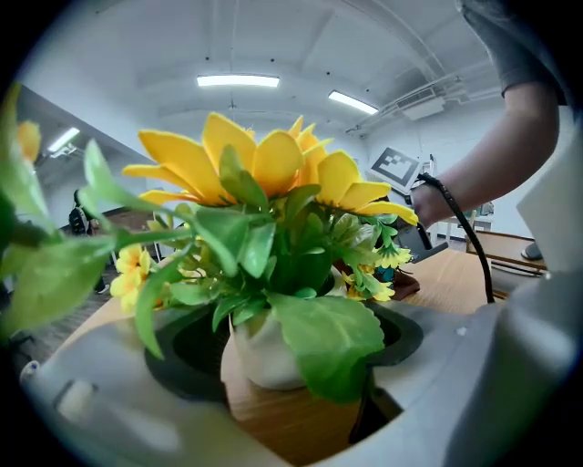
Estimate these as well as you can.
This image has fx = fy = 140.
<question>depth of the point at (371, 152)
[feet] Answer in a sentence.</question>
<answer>It's 12.1ft away.</answer>
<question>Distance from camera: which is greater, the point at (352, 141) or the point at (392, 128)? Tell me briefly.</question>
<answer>The point at (352, 141), I'd say.</answer>
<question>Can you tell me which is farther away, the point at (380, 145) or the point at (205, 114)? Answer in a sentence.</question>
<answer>The point at (380, 145) is deeper.</answer>
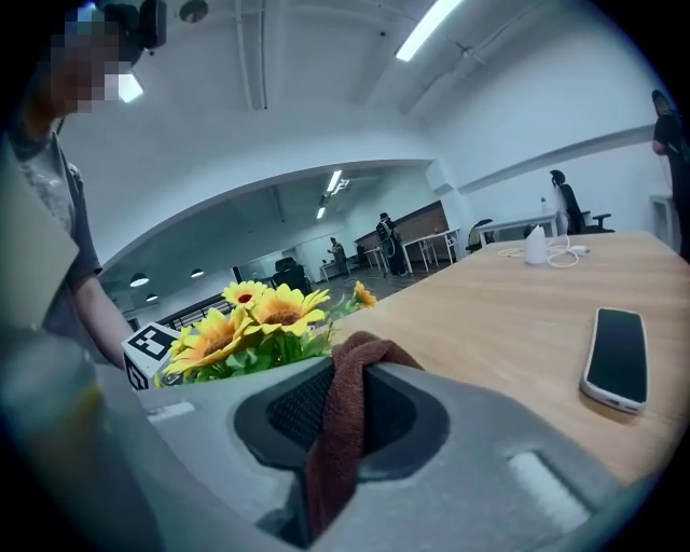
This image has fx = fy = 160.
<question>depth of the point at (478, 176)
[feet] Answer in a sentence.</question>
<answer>It's 6.6ft away.</answer>
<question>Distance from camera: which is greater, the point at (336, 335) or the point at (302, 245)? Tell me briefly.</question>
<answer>The point at (302, 245), I'd say.</answer>
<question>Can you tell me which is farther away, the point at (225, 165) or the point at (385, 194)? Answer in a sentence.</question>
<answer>The point at (385, 194) is deeper.</answer>
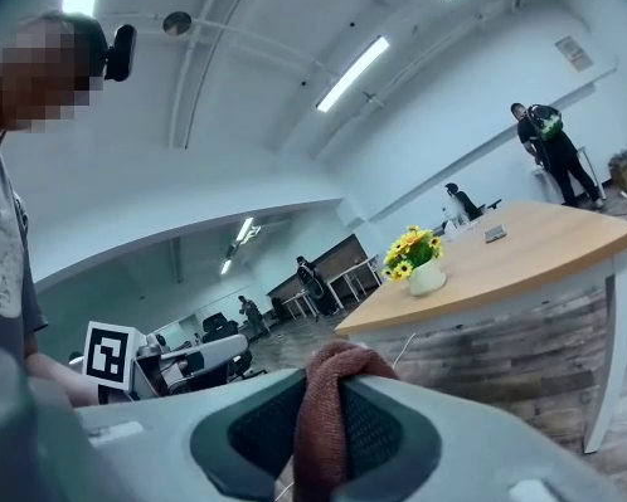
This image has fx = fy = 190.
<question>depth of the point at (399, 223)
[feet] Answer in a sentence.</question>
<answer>It's 11.6ft away.</answer>
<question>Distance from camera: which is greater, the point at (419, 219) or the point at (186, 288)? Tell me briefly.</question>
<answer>The point at (186, 288), I'd say.</answer>
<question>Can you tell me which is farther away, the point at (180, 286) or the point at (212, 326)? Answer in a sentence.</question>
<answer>The point at (180, 286) is deeper.</answer>
